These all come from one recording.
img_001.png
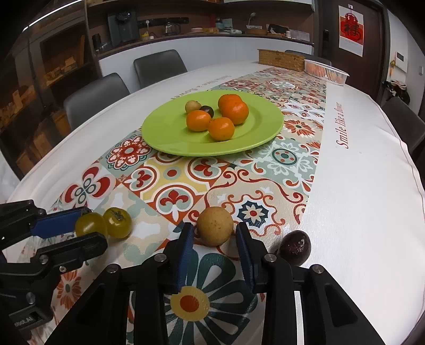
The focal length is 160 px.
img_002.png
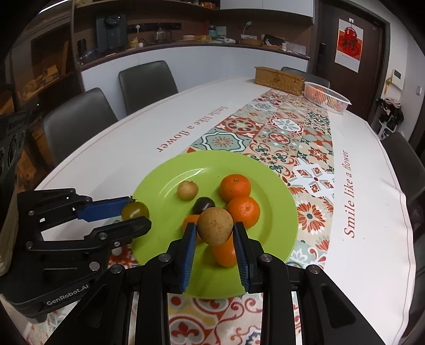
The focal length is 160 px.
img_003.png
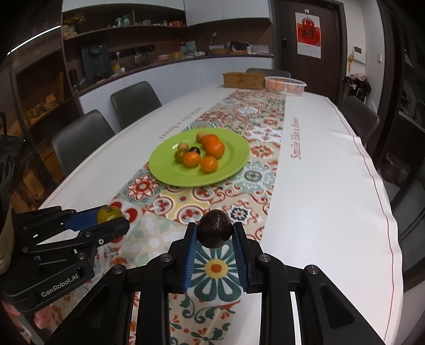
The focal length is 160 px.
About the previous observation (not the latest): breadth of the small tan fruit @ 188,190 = 2.8cm.
